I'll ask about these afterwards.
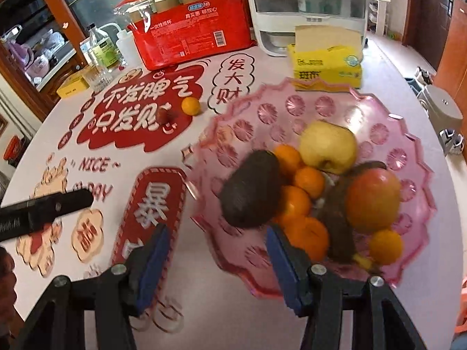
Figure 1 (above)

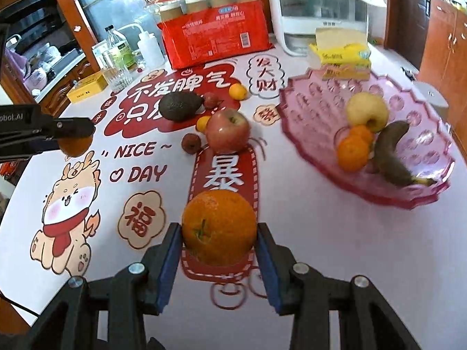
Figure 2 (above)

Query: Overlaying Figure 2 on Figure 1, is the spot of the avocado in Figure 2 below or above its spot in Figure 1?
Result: above
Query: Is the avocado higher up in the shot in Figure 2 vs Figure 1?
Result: yes
